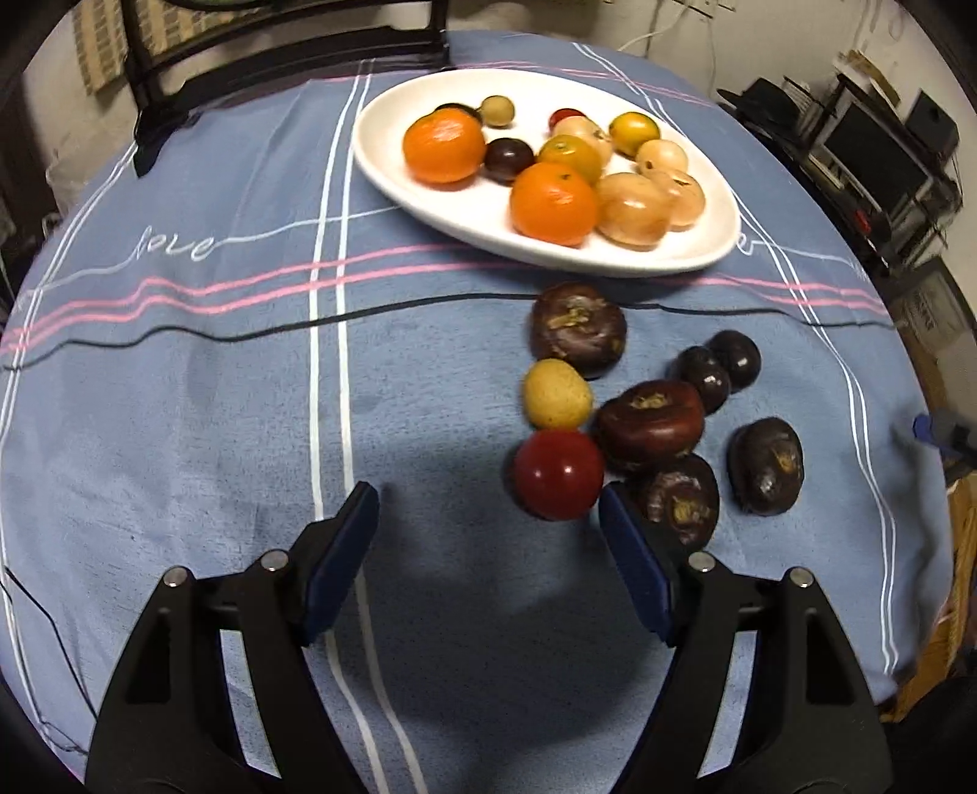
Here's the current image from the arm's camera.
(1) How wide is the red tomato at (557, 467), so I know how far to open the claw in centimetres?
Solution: 3.0 cm
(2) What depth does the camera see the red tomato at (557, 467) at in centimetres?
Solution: 11.6 cm
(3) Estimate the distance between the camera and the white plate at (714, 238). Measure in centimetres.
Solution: 18.1 cm
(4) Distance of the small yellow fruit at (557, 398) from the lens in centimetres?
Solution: 13.2 cm
